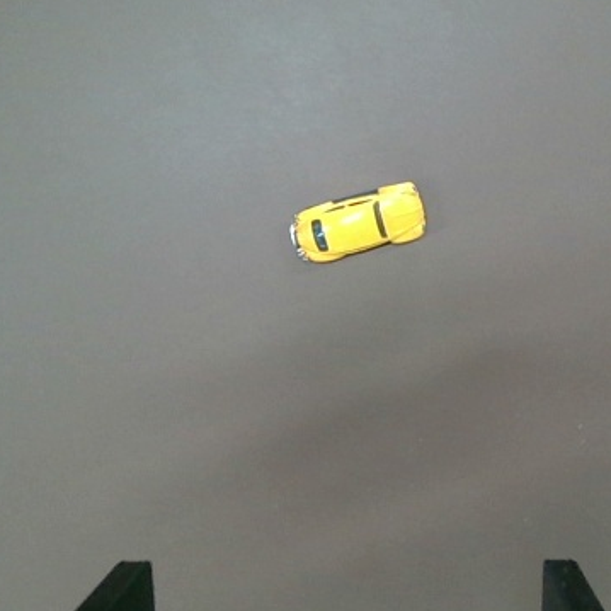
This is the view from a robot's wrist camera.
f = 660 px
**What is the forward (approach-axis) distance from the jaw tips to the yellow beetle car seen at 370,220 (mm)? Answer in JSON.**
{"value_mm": 370}

